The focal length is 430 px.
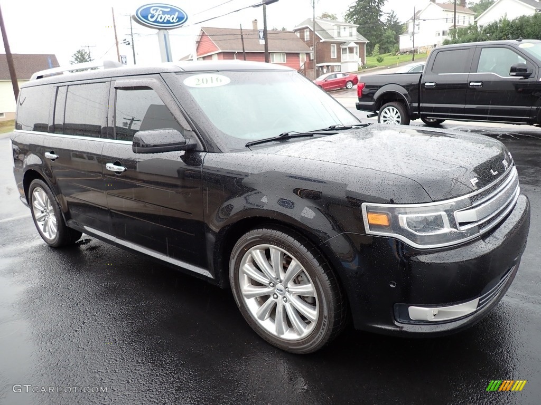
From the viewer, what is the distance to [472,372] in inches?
97.2

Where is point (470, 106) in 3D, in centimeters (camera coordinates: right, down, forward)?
(427, -205, 924)

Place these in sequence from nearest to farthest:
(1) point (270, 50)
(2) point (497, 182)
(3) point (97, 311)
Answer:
(2) point (497, 182) → (3) point (97, 311) → (1) point (270, 50)

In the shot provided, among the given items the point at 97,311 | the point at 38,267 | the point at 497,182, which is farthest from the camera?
the point at 38,267

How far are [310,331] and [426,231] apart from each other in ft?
3.04

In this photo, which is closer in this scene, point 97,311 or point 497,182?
point 497,182

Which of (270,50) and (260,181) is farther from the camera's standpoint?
(270,50)

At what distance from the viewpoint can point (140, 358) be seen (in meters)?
2.82

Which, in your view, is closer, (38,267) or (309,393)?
(309,393)

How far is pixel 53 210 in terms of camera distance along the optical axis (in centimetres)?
473

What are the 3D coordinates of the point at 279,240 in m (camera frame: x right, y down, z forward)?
(0.05, 0.22, 2.52)

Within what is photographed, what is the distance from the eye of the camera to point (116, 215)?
145 inches

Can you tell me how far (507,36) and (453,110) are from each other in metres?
27.9

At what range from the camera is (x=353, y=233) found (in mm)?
2248

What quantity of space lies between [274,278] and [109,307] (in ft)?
5.36

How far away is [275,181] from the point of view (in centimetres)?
253

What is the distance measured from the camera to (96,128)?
378 cm

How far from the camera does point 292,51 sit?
5350 centimetres

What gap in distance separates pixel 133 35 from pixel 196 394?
5246cm

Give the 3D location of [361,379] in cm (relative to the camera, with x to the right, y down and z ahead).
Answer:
(52, 101, 247)

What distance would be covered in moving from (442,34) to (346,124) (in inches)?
3137

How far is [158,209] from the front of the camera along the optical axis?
10.6 ft

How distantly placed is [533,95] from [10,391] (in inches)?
367
